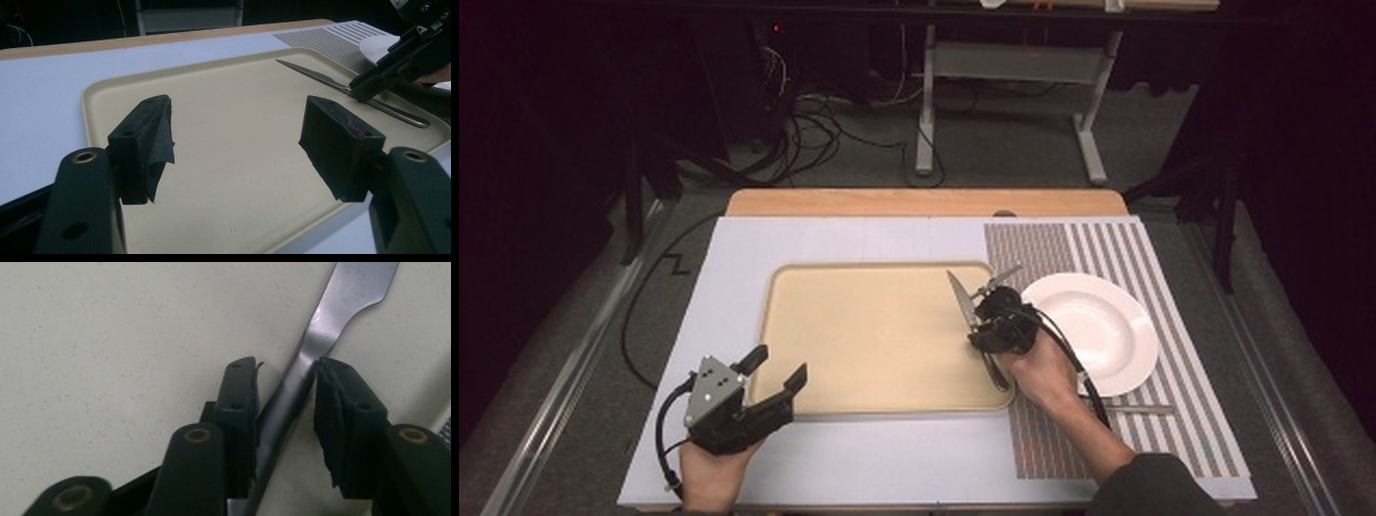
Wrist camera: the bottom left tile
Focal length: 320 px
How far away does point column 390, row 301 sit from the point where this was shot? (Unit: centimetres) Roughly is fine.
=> 11 centimetres
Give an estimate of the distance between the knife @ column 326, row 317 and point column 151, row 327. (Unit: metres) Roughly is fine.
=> 0.06 metres
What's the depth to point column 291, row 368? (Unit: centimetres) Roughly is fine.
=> 11 centimetres
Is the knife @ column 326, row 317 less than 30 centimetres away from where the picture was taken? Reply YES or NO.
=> YES
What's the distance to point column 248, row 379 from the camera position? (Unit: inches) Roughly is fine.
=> 3 inches
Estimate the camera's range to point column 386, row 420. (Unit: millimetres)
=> 67 millimetres
